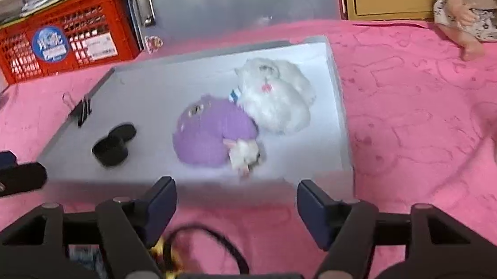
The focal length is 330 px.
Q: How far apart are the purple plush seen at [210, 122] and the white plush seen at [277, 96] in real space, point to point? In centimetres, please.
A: 6.1
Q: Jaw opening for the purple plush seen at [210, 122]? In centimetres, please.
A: 6.9
